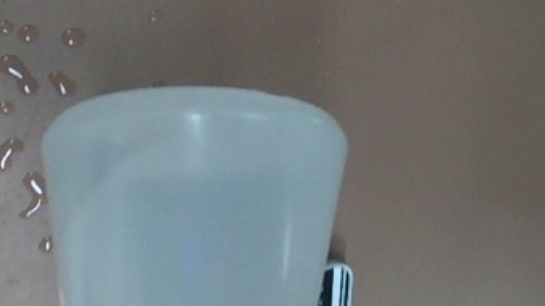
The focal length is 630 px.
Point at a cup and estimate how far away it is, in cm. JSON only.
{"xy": [194, 195], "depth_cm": 11.4}
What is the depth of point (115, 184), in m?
0.117
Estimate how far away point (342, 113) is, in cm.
44.4
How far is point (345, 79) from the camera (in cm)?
43.1
